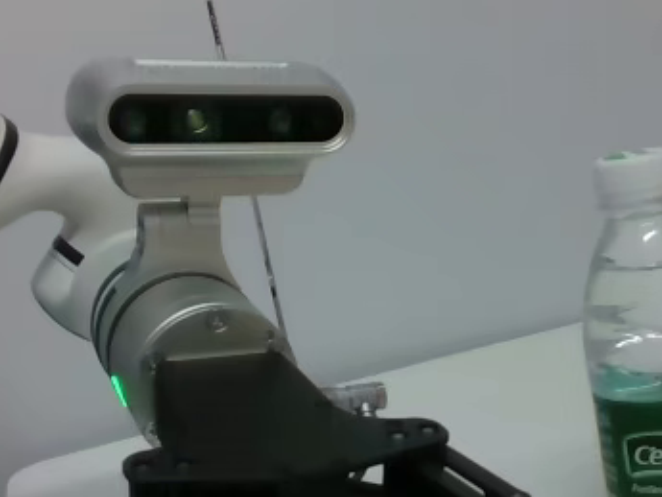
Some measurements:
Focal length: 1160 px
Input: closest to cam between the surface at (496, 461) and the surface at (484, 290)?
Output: The surface at (496, 461)
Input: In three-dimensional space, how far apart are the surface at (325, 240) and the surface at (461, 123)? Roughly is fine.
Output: 0.14 m
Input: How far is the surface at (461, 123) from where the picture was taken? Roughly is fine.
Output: 0.89 m
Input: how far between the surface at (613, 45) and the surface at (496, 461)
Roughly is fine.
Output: 0.39 m
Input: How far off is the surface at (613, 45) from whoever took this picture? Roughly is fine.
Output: 0.90 m
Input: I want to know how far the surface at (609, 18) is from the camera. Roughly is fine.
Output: 0.90 m
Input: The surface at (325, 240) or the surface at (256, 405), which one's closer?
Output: The surface at (256, 405)
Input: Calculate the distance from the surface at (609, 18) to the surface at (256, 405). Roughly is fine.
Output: 0.63 m
